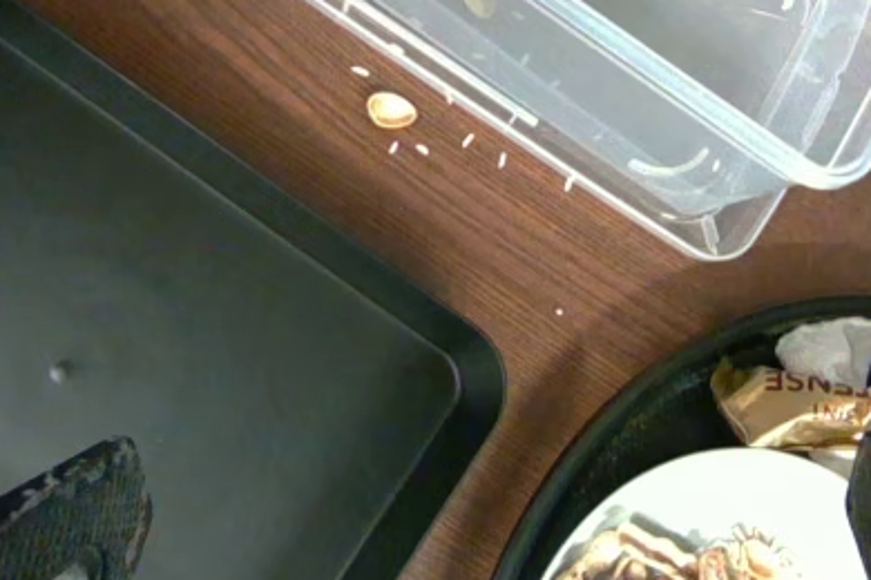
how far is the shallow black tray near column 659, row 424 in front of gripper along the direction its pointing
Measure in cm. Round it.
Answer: Approximately 16 centimetres
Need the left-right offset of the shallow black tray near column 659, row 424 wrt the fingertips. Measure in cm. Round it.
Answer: 6 centimetres right
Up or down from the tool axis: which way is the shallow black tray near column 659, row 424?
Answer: Down
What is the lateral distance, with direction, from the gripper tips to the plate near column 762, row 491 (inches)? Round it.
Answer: 4 inches right
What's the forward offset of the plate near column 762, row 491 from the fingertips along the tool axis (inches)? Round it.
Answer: Approximately 5 inches
